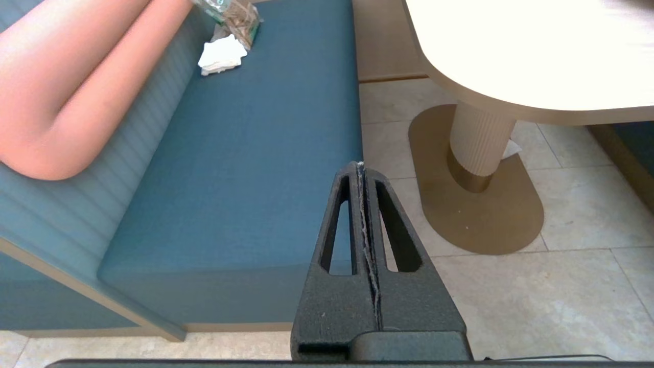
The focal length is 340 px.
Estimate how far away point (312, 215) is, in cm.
64.9
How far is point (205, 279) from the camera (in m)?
0.641
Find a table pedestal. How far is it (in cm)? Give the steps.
Pixel: (482, 206)
Opposite edges: (419, 190), (524, 169)
Span in the image = sqrt((524 - 419)^2 + (190 - 169)^2) = 107 px
True span ≈ 39.0 cm
Distance from the camera = focal length * true span / span in the image = 340 * 39.0 / 107 = 123.9 cm
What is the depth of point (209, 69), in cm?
103.9
